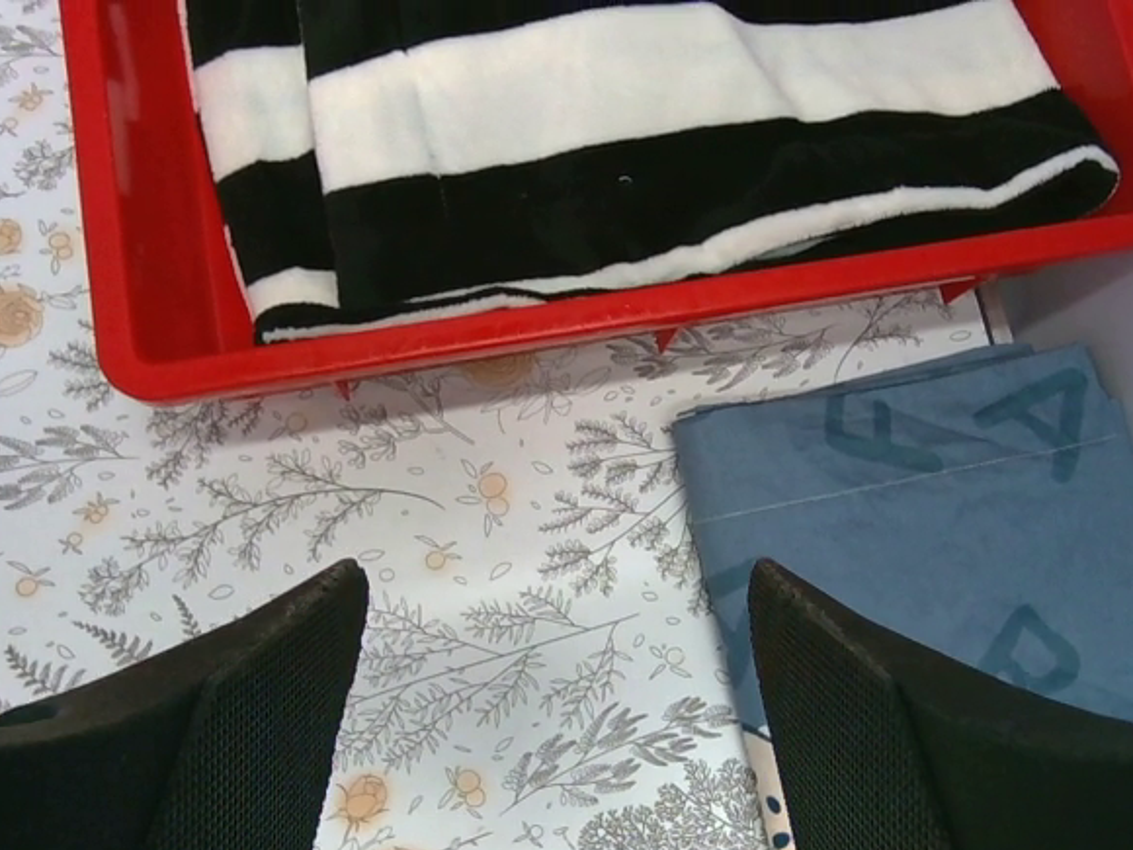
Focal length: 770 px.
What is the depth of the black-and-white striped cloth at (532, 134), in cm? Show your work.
Physical size ≈ 38.4 cm
Edge pixels: (216, 172), (1050, 72)
Size in pixels = √((1050 - 216)² + (172 - 72)²) = 840 px
Distance from the camera = focal length · physical size / size in pixels = 770 · 38.4 / 840 = 35.2 cm
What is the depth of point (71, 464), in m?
0.340
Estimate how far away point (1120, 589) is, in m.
0.344
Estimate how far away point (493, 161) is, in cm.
32.8
